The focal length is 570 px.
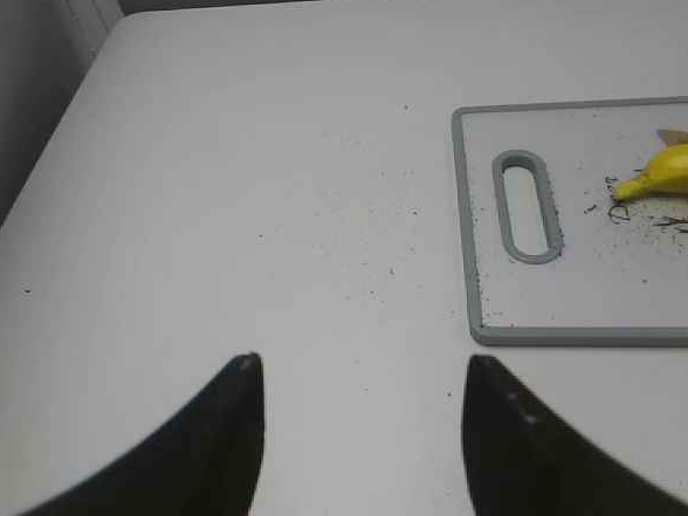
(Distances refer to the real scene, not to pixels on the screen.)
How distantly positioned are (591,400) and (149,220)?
0.35 m

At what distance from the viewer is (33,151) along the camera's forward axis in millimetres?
577

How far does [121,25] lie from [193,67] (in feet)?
0.45

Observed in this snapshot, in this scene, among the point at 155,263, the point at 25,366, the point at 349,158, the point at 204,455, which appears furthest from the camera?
the point at 349,158

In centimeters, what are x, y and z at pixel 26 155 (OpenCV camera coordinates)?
(-30.9, -10.0, 56.7)

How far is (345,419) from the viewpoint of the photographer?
1.143ft

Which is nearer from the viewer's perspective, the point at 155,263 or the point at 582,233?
the point at 582,233

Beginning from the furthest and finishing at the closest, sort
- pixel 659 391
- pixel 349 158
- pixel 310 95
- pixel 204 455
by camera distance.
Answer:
pixel 310 95
pixel 349 158
pixel 659 391
pixel 204 455

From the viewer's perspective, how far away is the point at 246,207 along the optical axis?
0.46 meters

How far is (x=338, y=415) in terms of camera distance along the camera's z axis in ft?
1.15

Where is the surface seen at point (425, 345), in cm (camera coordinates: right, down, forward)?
(5.3, 5.7, 37.2)

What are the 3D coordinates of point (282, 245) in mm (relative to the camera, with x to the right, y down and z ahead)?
(-47, -10, 435)

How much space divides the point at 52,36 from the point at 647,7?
0.62 meters

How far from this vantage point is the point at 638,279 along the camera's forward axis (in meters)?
0.38

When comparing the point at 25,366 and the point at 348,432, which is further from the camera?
the point at 25,366

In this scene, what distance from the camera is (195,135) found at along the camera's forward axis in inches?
20.64

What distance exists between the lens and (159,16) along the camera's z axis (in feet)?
2.16

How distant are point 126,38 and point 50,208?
0.827 ft

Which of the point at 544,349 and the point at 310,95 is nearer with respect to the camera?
the point at 544,349

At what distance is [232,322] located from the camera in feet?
1.31

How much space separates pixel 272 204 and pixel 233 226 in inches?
1.41

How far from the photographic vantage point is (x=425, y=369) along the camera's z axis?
0.36m

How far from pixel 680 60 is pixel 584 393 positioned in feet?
1.14
